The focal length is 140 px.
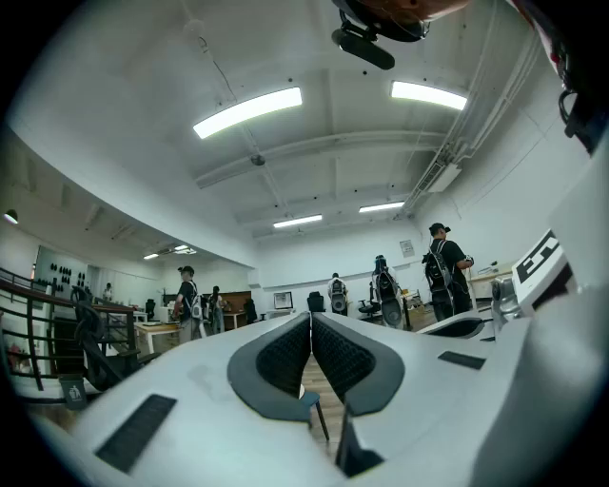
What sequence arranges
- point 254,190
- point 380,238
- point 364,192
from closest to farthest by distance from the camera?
point 254,190 → point 364,192 → point 380,238

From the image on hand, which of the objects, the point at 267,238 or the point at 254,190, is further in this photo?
the point at 267,238

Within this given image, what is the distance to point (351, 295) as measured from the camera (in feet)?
10.859

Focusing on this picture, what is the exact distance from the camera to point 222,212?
2.504 meters

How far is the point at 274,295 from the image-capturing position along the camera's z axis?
3364 mm

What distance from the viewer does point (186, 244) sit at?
5.627ft

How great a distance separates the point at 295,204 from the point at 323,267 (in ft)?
5.474

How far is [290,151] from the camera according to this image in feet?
5.919

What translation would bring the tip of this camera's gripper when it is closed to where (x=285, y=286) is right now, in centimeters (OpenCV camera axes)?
(-54.0, 98.1, 349.4)

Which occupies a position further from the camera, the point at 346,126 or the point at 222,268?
the point at 222,268

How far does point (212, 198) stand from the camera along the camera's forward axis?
2.254 metres

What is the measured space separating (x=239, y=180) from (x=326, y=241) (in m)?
2.482

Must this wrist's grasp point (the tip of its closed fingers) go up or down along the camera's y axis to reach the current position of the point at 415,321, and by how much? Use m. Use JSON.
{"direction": "down", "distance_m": 1.451}

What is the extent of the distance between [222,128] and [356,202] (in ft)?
8.468

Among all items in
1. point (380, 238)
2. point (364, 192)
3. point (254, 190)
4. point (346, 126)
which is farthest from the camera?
point (380, 238)

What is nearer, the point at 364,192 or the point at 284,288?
the point at 364,192

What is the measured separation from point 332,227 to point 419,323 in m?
2.965

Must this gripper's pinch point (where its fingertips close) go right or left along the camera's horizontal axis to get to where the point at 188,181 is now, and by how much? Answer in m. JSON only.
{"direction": "left", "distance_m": 1.770}

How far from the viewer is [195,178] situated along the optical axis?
179.6 centimetres

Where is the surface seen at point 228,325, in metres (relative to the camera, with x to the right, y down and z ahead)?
(-2.202, 2.243, 3.479)

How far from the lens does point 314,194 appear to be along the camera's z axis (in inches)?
108.57

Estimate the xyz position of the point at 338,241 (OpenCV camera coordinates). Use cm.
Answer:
(82.6, -14.8, 368.3)

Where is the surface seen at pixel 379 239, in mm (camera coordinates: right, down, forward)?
(1925, -202, 3567)

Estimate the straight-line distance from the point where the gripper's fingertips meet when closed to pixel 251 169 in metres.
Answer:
2.267

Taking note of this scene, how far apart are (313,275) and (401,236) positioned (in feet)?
8.582

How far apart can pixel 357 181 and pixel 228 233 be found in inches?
106.47

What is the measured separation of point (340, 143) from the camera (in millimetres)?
1735
